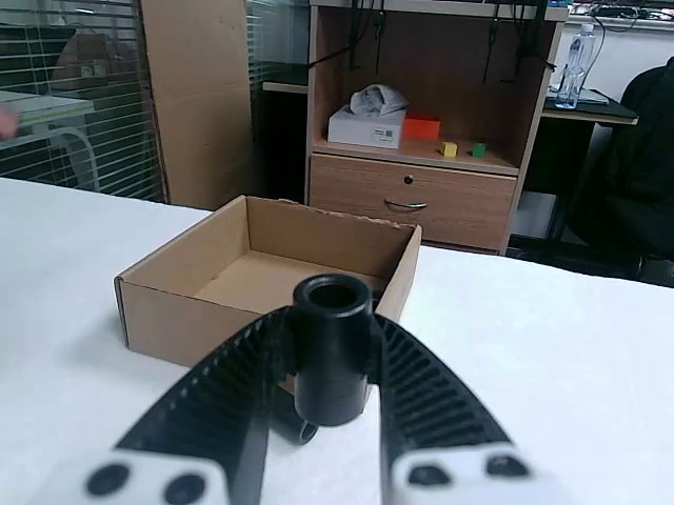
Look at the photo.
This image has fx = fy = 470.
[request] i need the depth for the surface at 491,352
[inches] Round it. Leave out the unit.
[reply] 15
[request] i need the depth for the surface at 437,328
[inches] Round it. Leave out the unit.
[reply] 16
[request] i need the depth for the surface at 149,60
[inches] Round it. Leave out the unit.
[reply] 53
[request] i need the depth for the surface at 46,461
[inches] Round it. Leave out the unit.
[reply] 10
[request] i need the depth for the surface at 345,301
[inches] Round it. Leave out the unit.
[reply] 5
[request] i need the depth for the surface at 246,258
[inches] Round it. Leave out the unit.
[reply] 19
